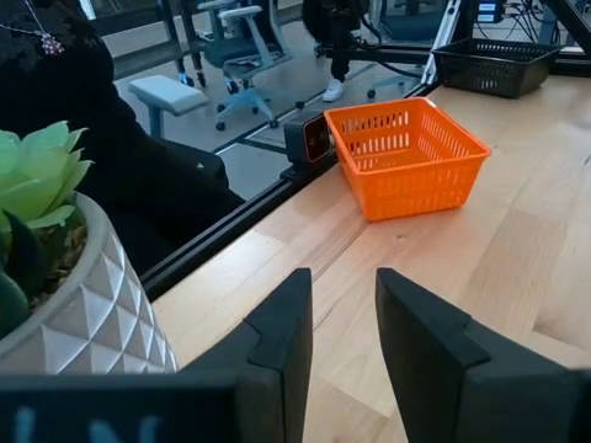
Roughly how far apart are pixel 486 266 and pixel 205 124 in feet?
9.342

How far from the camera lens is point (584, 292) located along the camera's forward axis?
0.827 ft

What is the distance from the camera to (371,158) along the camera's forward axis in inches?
17.89

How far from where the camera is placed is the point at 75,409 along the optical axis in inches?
1.35

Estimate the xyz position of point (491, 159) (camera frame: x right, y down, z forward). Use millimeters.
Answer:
(211, -67, 415)

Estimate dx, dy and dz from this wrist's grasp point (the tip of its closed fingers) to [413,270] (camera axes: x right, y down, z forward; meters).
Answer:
(0.072, 0.018, 0.184)

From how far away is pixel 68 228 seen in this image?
14.8 centimetres

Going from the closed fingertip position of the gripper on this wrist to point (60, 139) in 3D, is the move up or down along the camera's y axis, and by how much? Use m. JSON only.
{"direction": "up", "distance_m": 0.049}

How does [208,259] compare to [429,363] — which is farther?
[208,259]

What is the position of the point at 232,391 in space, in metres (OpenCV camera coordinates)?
(-0.005, 0.014, 0.033)

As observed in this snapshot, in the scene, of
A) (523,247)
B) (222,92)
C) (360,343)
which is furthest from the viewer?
(222,92)

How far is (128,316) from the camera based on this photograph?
0.519 ft

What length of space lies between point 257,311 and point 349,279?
225 mm

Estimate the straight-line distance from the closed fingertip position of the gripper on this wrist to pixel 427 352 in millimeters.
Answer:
39

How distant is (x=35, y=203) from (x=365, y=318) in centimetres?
19.9

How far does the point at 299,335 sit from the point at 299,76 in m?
3.717

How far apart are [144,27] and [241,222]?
3.223m

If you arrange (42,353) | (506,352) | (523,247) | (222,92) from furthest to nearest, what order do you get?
(222,92)
(523,247)
(42,353)
(506,352)

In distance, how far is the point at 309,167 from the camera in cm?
42.9

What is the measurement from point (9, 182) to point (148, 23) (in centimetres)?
338.7

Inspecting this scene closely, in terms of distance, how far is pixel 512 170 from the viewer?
0.390m

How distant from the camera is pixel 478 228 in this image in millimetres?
323

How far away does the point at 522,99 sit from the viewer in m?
0.547

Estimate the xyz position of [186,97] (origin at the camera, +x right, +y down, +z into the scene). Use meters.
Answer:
(-0.247, -0.282, 0.914)

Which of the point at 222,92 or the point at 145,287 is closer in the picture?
the point at 145,287

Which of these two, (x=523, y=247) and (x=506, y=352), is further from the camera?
(x=523, y=247)

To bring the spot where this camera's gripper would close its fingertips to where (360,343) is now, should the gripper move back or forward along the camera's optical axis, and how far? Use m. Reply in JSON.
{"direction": "forward", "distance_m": 0.139}
